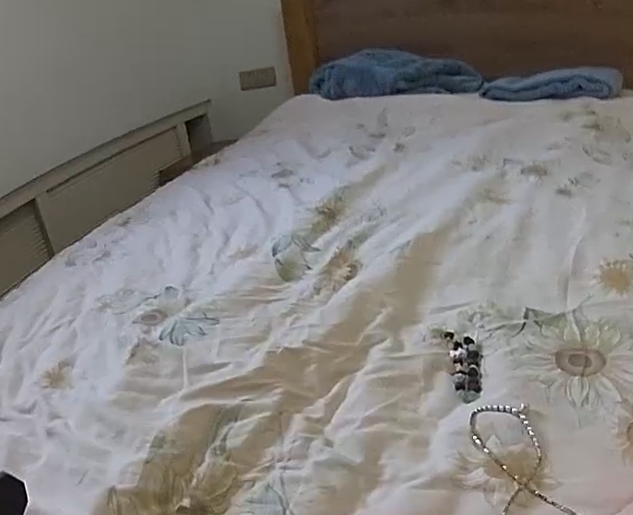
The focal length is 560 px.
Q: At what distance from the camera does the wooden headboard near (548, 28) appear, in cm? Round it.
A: The depth is 167 cm.
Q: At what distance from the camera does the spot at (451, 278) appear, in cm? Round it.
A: The depth is 69 cm.
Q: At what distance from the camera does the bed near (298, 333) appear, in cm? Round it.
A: The depth is 59 cm.
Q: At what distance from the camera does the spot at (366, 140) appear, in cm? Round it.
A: The depth is 144 cm.
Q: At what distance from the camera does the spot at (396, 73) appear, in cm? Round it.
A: The depth is 160 cm.
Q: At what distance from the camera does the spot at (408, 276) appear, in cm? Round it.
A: The depth is 69 cm.
